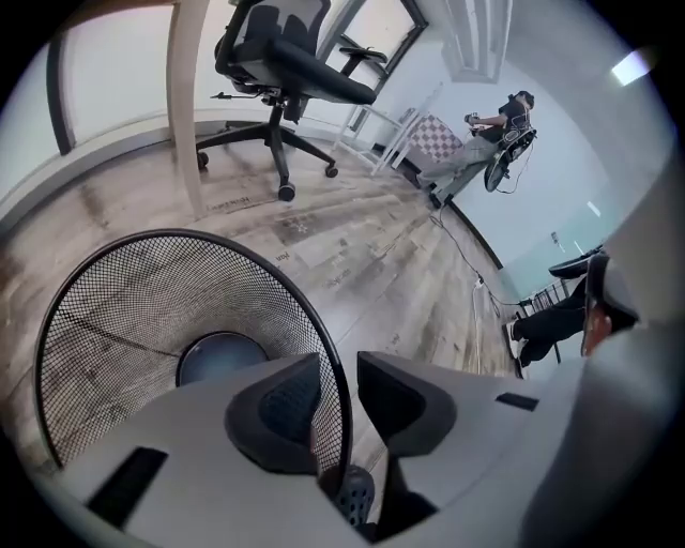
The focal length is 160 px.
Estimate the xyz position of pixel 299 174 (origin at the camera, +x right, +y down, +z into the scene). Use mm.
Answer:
(-184, -473, 684)

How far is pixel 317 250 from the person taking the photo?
50.0 centimetres

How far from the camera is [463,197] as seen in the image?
1.971m

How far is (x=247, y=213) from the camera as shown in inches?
17.70

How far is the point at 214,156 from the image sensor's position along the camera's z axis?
0.508m

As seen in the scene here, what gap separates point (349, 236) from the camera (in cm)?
60.7

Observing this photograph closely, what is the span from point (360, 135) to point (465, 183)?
4.303 ft

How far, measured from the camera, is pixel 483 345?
0.697m

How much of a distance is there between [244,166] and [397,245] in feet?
2.543

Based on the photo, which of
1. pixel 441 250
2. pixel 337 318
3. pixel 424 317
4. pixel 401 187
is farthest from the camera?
pixel 401 187

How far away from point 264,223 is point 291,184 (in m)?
0.183

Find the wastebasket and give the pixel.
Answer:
(139, 311)

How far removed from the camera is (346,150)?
4.042 ft

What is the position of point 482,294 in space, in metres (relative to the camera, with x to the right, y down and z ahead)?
(1.137, 0.159, 1.026)

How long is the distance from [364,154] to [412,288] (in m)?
1.229

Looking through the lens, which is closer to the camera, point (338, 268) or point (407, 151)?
point (338, 268)

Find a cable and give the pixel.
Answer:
(459,247)

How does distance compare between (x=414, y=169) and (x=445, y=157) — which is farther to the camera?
(x=414, y=169)

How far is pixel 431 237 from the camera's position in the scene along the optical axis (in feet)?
3.376
